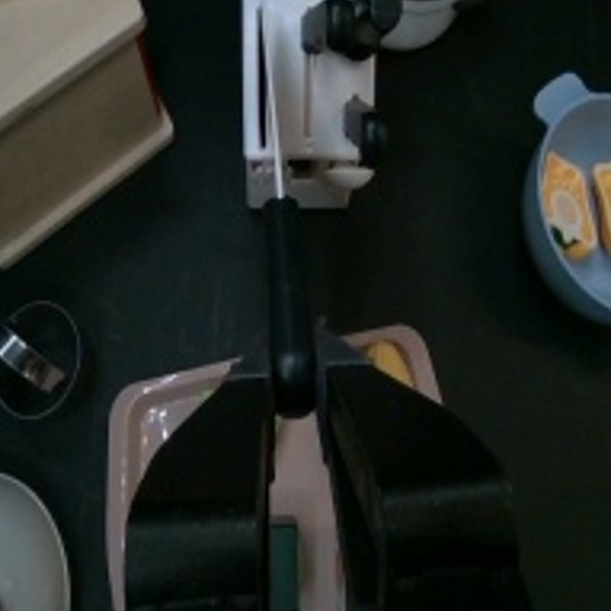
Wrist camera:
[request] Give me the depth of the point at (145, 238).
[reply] It's about 0.350 m away.
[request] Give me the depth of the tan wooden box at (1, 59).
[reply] It's about 0.256 m away.
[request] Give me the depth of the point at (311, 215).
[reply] It's about 0.361 m away.
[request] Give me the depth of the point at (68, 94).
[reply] It's about 0.275 m away.
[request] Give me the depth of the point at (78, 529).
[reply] It's about 0.313 m away.
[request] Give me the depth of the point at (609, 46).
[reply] It's about 0.402 m away.
